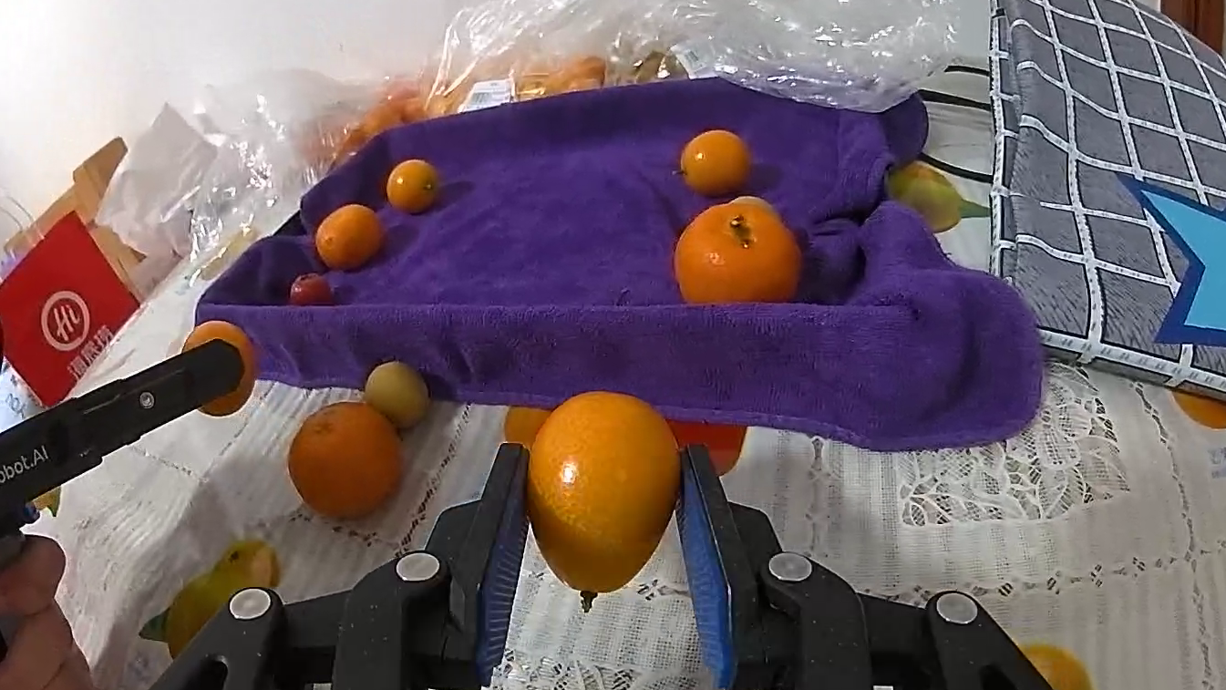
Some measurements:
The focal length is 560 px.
the yellow fruit at <604, 456> width (real) (cm) = 4
farthest of the purple towel at <534, 287> and the yellow fruit at <604, 456> = purple towel
